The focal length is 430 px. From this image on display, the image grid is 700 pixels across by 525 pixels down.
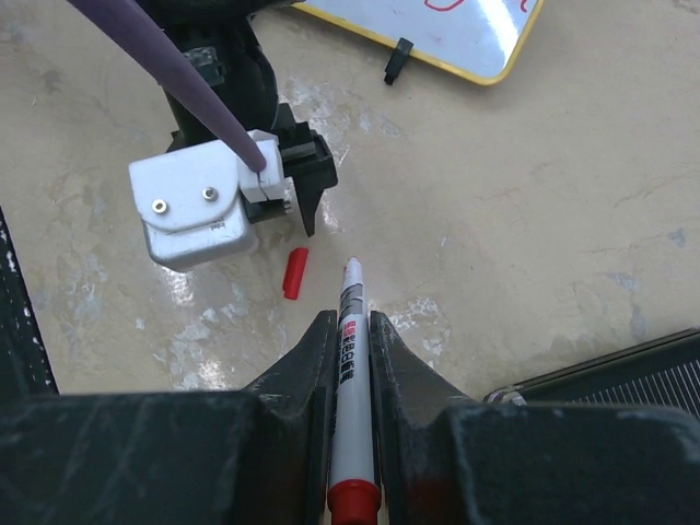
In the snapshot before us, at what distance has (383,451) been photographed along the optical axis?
0.242ft

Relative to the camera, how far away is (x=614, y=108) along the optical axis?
0.41m

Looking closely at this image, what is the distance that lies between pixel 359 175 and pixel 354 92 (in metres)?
0.08

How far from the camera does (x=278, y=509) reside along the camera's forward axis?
0.05 meters

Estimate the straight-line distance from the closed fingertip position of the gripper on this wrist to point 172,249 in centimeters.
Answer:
7.8

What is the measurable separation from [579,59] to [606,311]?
249 millimetres

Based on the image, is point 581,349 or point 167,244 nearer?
point 167,244

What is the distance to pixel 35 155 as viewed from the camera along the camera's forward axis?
360mm

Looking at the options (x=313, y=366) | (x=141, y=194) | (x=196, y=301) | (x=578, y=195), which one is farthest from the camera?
(x=578, y=195)

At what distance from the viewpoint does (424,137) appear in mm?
388

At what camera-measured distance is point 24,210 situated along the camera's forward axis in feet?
1.14

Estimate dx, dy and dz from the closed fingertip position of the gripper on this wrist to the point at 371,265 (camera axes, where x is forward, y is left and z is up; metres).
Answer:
(0.207, -0.012, 0.021)

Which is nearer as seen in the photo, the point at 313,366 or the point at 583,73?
the point at 313,366

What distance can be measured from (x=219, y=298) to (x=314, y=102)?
0.635 ft

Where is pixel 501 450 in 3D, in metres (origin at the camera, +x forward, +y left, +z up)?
(0.032, -0.011, -0.013)

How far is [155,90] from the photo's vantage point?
0.38 m

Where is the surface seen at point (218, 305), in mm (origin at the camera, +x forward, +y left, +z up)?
(341, 111, -29)

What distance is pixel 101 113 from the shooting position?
373 mm

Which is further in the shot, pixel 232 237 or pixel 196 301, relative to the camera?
pixel 196 301

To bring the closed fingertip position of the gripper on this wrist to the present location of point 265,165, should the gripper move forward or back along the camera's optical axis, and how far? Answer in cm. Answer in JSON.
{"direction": "forward", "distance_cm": 2.1}

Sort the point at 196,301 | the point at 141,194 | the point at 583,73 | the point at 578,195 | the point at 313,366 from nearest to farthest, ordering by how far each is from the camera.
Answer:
the point at 313,366
the point at 141,194
the point at 196,301
the point at 578,195
the point at 583,73

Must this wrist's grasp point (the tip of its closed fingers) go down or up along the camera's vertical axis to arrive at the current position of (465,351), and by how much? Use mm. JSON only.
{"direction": "down", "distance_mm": 48}

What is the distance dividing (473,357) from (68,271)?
0.33 meters

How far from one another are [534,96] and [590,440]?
1.440 ft

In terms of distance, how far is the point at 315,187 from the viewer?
0.781 ft

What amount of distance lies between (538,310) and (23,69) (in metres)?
0.49

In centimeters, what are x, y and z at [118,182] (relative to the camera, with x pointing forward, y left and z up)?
(36.0, 20.2, 7.3)
